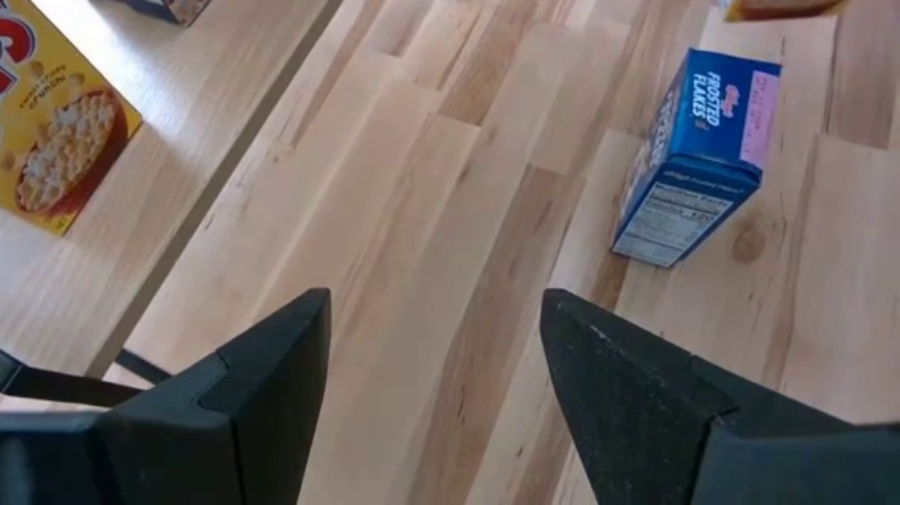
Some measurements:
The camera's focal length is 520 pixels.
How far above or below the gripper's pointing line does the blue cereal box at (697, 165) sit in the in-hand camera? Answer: up by 0.001 m
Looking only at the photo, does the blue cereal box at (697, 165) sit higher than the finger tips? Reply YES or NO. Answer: YES
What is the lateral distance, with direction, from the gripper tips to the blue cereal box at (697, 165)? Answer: right by 0.128 m
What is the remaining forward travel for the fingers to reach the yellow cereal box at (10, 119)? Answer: approx. 0.106 m
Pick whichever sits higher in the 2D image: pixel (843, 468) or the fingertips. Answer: the fingertips
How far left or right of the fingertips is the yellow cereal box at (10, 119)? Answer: left by 0.163 m
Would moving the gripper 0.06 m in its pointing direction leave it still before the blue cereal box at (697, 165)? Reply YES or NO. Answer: YES
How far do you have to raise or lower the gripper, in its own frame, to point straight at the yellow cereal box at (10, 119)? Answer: up by 0.026 m
